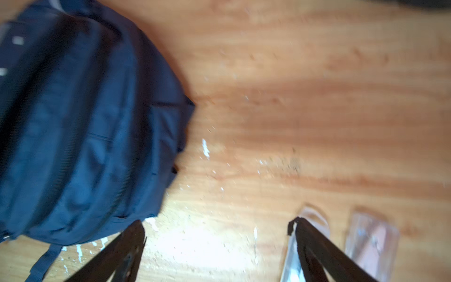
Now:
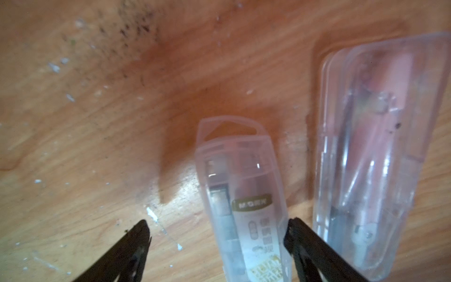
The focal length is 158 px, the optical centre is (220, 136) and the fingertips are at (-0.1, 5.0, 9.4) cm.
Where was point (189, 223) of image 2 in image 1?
[269, 249]
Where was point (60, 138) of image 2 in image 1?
[244, 180]
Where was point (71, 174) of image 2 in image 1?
[236, 194]
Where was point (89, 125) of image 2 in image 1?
[257, 182]
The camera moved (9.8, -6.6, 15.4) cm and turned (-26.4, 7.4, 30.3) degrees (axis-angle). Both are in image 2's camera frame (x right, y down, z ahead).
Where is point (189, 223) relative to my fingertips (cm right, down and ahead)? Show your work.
Match in image 1: (269, 249)
Lens distortion: small
With the camera's turn undone = (269, 249) rotated by (26.4, -7.4, -30.3) degrees = (266, 136)
Shift in y = 136 - 223 = -87 px
Pixels from centre = 136 - 136 = 0 px
Depth = (focal length * move down - pixels from centre * move ahead) / shift = (158 * (-6.6) - 0 * 15.4) / (-87) = (-1042.8 - 0) / (-87) = -1042.8 / (-87) = 12.0 cm
Right of the camera ≈ -2.4 cm
Down from the camera ≈ 6.3 cm
From the fingertips = (right, down, depth) - fingertips = (-2.4, 6.3, 12.0) - (-0.1, 5.0, 9.4) = (-2.3, 1.3, 2.6) cm
Would closing now pinch that exact spot? no
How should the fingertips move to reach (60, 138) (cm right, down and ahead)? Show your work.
Match in image 1: (244, 180)
Lens distortion: small
With the camera's turn undone = (244, 180) rotated by (26.4, -7.4, -30.3) degrees = (223, 96)
Shift in x = 223 - 60 = 163 px
Pixels from centre = 223 - 220 = 3 px
Depth = (focal length * move right - pixels from centre * move ahead) / shift = (158 * 9.8 - 3 * 15.4) / 163 = (1548.4 - 46.2) / 163 = 1502.2 / 163 = 9.2 cm
Right of the camera = (x - centre x) * depth / focal length = (60 - 220) * 9.2 / 158 = -9.3 cm
Down from the camera = (y - centre y) * depth / focal length = (138 - 136) * 9.2 / 158 = 0.1 cm
From the fingertips = (right, down, depth) - fingertips = (-9.3, 0.1, 9.2) - (-0.1, 5.0, 9.4) = (-9.2, -4.9, -0.2) cm
Would closing now pinch that exact spot? no
